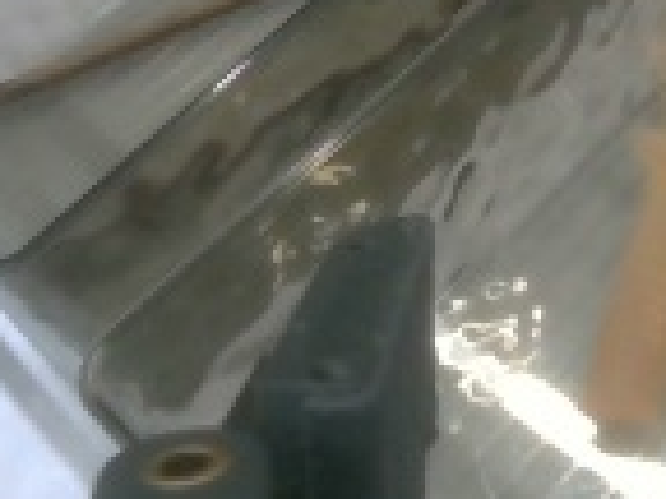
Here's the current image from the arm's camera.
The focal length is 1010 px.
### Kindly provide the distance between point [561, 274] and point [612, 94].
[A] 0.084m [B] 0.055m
B

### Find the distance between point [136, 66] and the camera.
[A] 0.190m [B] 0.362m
B

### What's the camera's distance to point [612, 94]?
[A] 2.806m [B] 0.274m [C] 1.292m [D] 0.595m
B

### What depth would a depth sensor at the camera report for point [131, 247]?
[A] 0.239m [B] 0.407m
A

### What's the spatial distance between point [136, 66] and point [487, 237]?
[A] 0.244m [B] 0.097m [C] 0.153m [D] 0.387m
C

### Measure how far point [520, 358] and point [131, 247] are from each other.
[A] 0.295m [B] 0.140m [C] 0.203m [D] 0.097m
D

